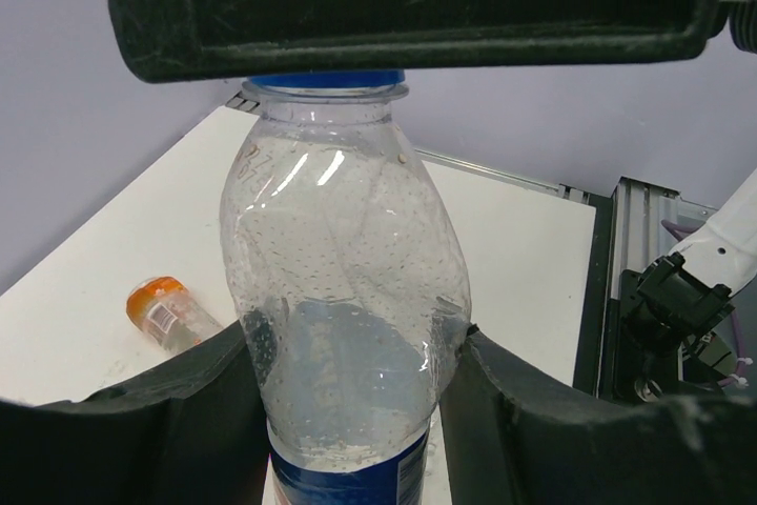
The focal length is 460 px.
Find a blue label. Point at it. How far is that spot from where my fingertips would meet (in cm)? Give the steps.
Where the fingertips would meet: pixel (360, 310), depth ≈ 14.9 cm
Blue label: pixel (383, 484), depth ≈ 11.0 cm
Forward = object depth - fingertip depth = 11.0 - 14.9 = -3.9 cm
Right of the fingertips ≈ 0.7 cm
Down from the fingertips ≈ 3.8 cm
Straight-line distance = sqrt(forward^2 + right^2 + down^2) = sqrt((-3.9)^2 + 0.7^2 + 3.8^2) = 5.5 cm
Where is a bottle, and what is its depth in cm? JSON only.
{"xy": [346, 263], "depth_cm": 8.8}
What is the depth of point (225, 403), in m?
0.089
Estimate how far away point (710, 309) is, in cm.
43.9
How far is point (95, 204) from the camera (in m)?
0.679
